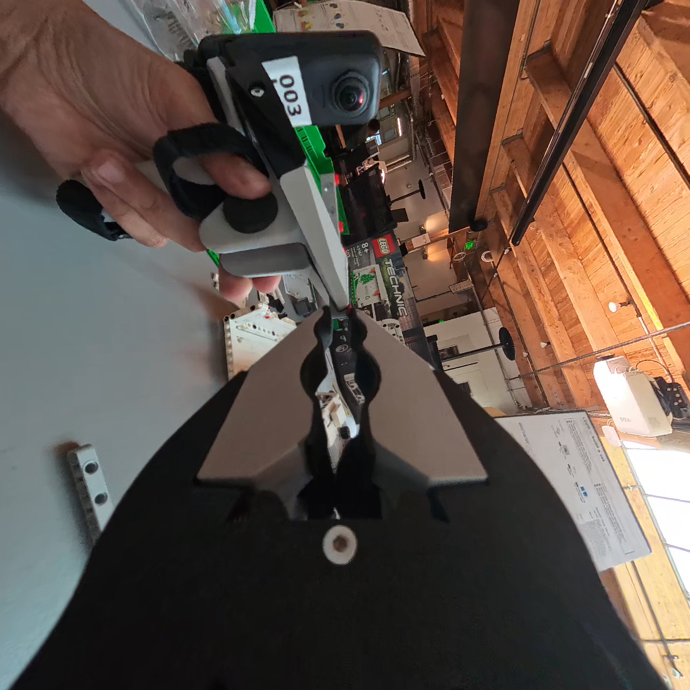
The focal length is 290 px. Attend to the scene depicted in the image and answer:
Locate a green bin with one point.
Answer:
(313,149)

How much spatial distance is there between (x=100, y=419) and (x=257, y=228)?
13.6 centimetres

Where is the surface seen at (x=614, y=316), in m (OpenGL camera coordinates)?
(3.663, 0.383, -3.932)

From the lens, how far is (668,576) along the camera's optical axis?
4357 mm

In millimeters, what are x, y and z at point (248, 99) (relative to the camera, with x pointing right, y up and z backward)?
(-42, 108, -127)

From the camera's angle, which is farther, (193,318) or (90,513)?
(193,318)

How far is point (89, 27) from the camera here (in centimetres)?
12.8

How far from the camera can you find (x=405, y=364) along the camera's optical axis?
0.098 m

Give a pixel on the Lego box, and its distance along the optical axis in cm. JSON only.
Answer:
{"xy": [388, 287], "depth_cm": 56.4}

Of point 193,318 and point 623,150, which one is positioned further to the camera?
point 623,150

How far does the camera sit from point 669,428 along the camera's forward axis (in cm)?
251.2

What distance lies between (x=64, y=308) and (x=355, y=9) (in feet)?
4.290

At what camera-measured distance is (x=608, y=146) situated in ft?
10.526

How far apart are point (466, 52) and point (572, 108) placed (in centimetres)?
157.7

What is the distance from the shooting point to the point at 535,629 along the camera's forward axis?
41 millimetres

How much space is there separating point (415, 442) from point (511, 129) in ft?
21.046

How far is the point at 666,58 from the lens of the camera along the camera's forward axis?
6.938 ft

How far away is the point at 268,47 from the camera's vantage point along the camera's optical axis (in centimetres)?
16.8

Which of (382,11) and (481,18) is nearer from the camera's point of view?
(382,11)

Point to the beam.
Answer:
(329,194)
